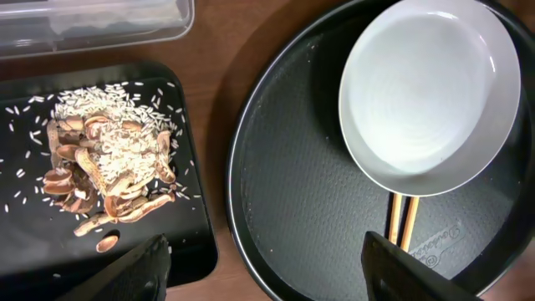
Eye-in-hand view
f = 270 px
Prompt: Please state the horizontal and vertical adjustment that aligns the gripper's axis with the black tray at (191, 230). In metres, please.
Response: left by 0.075, down by 0.115

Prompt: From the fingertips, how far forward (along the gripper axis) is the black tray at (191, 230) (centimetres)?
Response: 13.5

